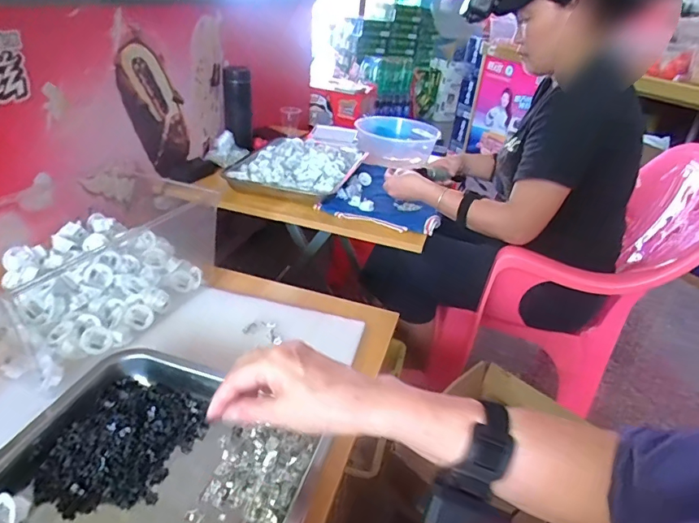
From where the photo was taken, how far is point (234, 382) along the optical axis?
0.40m

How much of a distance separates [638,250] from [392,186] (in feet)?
2.06

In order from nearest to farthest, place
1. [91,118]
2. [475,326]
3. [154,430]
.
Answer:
[154,430], [91,118], [475,326]

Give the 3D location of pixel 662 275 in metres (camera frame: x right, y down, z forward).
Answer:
(0.595, 0.027, 0.889)

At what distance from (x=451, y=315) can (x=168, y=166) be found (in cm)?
75.6

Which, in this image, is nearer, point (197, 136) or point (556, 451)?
point (556, 451)

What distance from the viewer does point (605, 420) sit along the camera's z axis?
130.1 cm

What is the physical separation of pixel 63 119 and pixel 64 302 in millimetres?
371

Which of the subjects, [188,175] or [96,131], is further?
[188,175]

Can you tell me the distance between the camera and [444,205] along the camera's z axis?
1.00 metres

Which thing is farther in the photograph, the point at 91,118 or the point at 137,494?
the point at 91,118

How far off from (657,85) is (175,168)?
159.5 cm

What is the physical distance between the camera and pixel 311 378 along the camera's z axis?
1.241 feet

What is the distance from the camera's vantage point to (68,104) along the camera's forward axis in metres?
0.80

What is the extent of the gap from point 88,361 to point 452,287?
803 mm

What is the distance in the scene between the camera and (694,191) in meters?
1.01

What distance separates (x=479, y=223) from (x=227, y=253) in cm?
91.5

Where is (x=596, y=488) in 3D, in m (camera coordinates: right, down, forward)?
(0.196, 0.180, 0.371)

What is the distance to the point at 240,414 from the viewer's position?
1.312ft

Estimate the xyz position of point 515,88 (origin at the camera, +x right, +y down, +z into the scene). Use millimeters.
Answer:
(804, -836, 2263)

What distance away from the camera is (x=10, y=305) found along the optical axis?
0.59 metres

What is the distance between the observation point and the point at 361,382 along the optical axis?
38.8 cm

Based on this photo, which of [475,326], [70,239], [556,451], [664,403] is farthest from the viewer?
[664,403]
